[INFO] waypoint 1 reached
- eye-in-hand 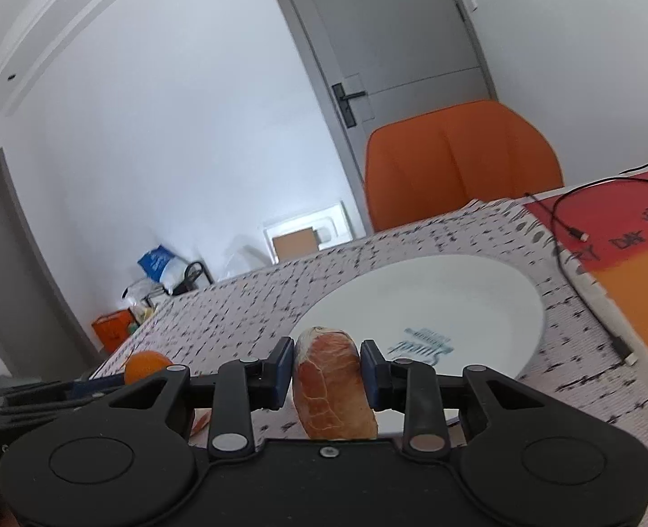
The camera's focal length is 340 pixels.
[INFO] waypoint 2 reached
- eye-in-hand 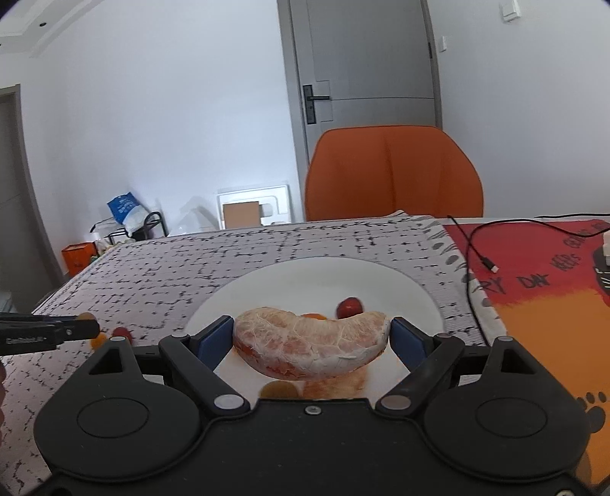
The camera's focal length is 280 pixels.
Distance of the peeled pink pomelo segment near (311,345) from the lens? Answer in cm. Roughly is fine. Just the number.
11
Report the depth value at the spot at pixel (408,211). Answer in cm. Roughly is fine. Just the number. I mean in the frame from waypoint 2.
73
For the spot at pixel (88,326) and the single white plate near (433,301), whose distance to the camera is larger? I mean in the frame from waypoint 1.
spot at pixel (88,326)
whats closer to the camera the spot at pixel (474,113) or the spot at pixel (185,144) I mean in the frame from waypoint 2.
spot at pixel (474,113)
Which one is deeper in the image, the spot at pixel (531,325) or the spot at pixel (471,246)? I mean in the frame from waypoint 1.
spot at pixel (471,246)
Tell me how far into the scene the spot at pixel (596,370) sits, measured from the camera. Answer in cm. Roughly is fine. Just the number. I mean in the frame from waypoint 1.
16
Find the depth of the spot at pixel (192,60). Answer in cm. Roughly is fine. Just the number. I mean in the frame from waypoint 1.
150
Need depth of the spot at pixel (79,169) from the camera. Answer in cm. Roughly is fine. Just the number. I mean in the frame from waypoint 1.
183
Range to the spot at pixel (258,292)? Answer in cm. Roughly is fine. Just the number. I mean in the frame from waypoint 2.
27
